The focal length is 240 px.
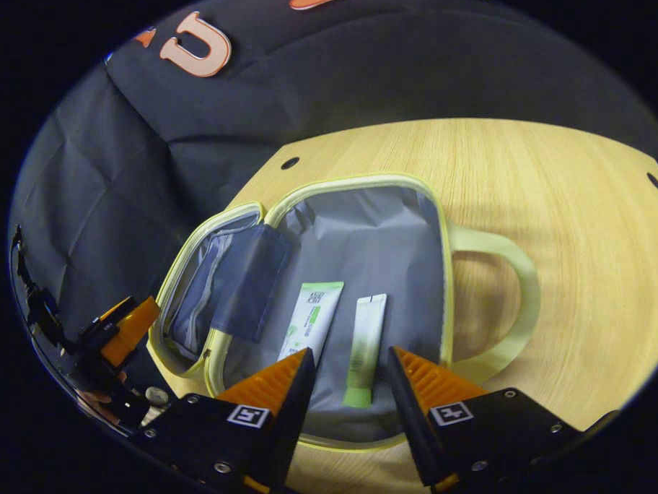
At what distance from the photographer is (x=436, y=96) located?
31.2cm

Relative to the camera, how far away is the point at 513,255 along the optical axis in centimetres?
13.1

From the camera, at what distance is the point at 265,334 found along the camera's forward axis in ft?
0.78

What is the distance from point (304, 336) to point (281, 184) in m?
0.38

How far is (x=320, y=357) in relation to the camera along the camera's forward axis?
0.699ft

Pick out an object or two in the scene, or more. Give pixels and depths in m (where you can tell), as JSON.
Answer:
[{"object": "suitcase", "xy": [358, 231], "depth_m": 0.294}, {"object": "table", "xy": [568, 224]}]

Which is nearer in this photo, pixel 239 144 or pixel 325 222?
pixel 325 222

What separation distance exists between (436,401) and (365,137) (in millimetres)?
516

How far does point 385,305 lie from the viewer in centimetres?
21.8

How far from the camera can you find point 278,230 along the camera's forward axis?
30.0cm

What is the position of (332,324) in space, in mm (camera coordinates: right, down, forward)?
(3, 92, 232)

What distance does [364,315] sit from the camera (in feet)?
0.71

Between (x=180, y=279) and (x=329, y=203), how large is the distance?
323 millimetres

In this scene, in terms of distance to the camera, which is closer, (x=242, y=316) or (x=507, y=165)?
(x=242, y=316)

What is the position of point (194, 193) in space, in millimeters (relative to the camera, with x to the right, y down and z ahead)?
(-533, -241, 784)

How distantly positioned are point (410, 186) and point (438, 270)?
100mm

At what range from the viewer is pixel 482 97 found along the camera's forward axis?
262 millimetres

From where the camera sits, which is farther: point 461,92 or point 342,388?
point 461,92
